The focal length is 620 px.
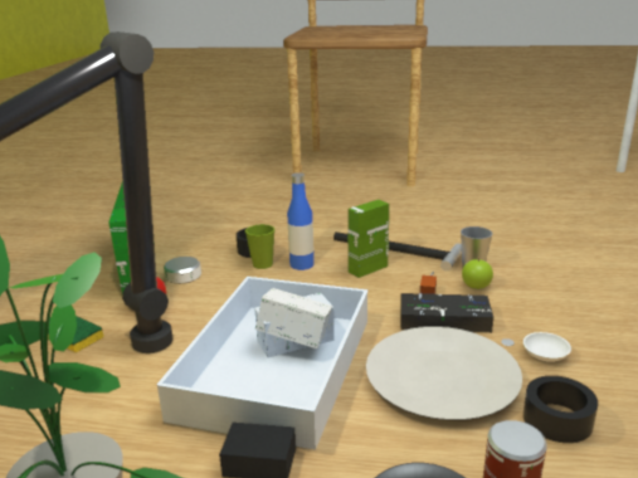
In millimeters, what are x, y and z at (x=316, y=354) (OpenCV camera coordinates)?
(-5, 218, 1161)

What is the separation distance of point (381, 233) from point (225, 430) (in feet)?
2.10

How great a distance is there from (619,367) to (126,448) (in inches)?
33.80

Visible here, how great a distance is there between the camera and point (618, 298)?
52.10 inches

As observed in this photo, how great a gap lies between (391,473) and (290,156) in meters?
1.66

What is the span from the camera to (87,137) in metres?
2.72

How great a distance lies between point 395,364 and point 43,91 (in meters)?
0.74

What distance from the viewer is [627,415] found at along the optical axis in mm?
983

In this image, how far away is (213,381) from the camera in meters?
1.09

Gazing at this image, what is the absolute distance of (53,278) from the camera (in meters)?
0.69

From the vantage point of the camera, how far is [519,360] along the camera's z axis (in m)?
1.13

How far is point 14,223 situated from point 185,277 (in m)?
0.71

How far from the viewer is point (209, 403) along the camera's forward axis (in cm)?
95.6

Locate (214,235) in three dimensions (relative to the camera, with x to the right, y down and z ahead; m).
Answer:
(-0.287, -0.008, 1.695)

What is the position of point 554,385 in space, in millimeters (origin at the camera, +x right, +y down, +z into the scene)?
(384, 240, 997)

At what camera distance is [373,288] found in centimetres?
139.5

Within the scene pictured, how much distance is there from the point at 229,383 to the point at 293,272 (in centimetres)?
44.2

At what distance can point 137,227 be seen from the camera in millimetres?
1099
